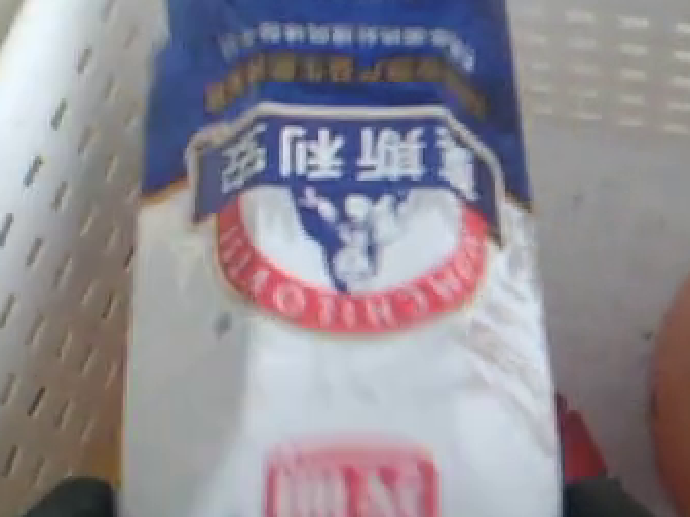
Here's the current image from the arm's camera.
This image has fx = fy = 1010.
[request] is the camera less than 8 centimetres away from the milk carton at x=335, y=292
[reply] No
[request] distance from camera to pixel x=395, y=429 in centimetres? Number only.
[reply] 10.1
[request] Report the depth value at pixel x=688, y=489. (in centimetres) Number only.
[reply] 15.4
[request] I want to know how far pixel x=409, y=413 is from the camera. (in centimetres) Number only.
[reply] 10.3
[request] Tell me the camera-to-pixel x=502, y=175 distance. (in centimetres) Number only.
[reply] 11.4
